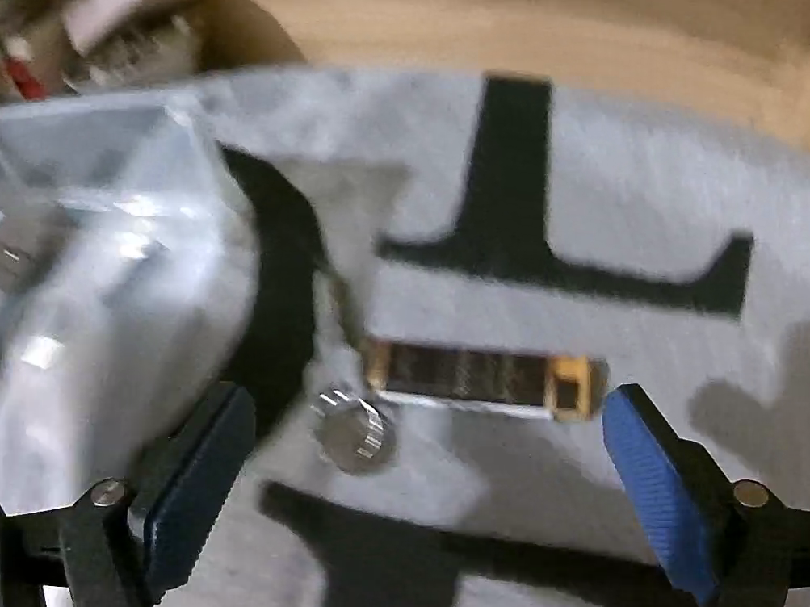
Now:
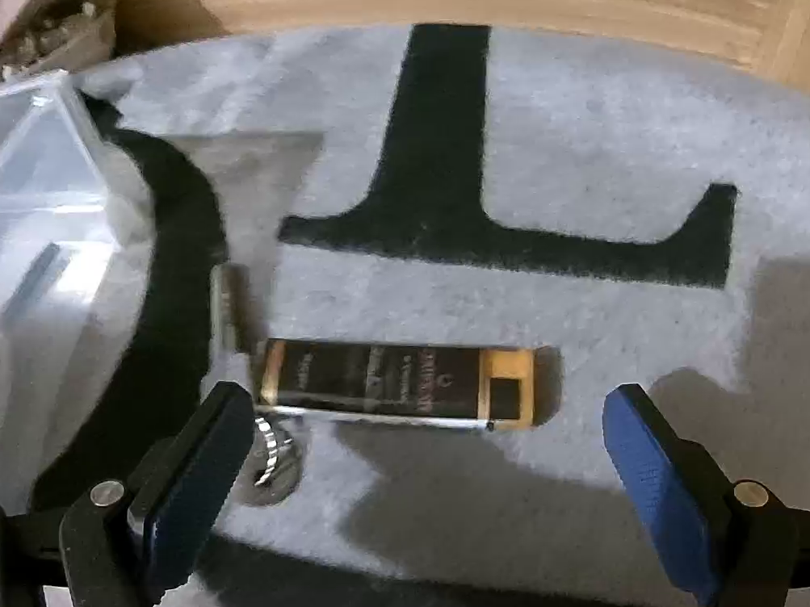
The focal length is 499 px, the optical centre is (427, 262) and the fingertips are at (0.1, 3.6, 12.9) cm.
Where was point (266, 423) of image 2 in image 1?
[369, 405]
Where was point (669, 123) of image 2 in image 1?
[701, 176]
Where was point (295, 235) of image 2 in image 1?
[389, 253]
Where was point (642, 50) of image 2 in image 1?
[679, 110]
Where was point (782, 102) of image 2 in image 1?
[798, 163]
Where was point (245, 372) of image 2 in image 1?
[351, 364]
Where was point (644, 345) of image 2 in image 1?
[673, 362]
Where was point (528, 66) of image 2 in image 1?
[583, 120]
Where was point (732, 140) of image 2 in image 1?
[753, 194]
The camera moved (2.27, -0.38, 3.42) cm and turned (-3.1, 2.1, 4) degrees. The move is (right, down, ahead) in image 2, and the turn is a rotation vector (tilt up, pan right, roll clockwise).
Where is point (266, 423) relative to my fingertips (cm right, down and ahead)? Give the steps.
Same point in image 1: (369, 405)
Lens distortion: too large to triangulate
Depth ~ 13.3 cm
Right of the camera ~ -4.6 cm
Down from the camera ~ 4.7 cm
From the fingertips = (right, down, depth) - fingertips = (-4.6, 4.7, 13.3) - (0.1, 3.6, 12.9) = (-4.7, 1.1, 0.4) cm
Would closing now pinch that exact spot? maybe
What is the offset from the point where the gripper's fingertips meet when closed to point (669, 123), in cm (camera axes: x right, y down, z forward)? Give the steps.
Same point in image 1: (701, 176)
Lens distortion: too large to triangulate
Depth ~ 19.1 cm
Right of the camera ~ 10.5 cm
Down from the camera ~ -6.0 cm
From the fingertips = (right, down, depth) - fingertips = (10.5, -6.0, 19.1) - (0.1, 3.6, 12.9) = (10.4, -9.6, 6.2) cm
Would closing now pinch that exact spot? no
